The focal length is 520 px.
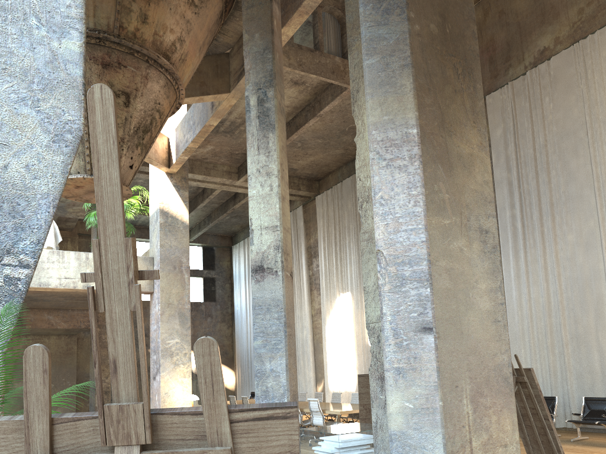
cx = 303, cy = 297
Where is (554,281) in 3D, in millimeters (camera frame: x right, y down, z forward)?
(5836, -362, 12081)

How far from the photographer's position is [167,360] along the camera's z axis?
389 inches

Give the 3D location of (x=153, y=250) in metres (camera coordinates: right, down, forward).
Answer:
(-3.01, -0.95, 10.47)

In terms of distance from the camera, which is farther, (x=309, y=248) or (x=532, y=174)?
(x=309, y=248)

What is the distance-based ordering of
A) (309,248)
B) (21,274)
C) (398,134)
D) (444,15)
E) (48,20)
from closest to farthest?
(21,274) < (48,20) < (398,134) < (444,15) < (309,248)

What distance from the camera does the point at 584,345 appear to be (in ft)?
37.4

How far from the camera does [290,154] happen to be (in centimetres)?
1866

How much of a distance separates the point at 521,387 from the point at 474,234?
1.56 m

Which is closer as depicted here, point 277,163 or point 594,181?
point 277,163

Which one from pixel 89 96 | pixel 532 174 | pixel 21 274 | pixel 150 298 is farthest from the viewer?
pixel 532 174

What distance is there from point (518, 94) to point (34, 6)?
12878 mm

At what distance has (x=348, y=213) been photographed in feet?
63.1

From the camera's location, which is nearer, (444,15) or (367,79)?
(367,79)

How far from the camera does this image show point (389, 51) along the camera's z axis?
11.1ft

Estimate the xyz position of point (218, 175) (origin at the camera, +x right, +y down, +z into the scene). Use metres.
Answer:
(-3.10, -4.49, 19.14)

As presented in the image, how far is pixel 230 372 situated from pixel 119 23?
24.3m

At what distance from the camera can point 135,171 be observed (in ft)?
19.0

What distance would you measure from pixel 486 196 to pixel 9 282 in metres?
3.88

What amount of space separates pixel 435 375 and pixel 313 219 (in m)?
19.0

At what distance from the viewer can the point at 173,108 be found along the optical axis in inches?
244

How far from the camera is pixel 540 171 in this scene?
1249cm

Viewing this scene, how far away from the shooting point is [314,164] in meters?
19.6

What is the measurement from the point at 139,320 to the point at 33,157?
211 cm
